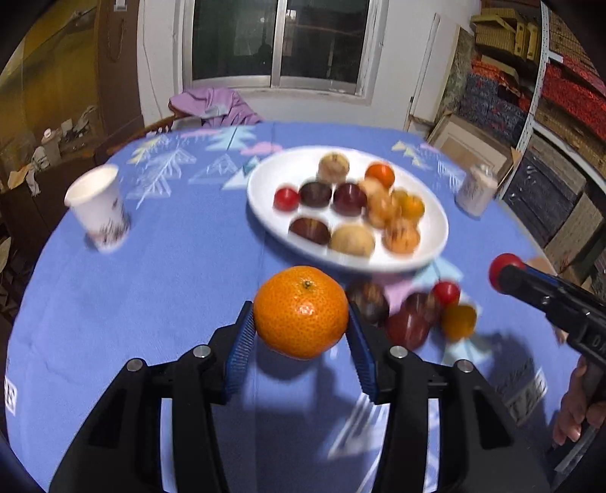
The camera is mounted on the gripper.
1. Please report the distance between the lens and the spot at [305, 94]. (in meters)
1.130
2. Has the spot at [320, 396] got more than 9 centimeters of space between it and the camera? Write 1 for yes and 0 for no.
1
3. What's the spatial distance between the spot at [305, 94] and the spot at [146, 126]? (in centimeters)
97.0
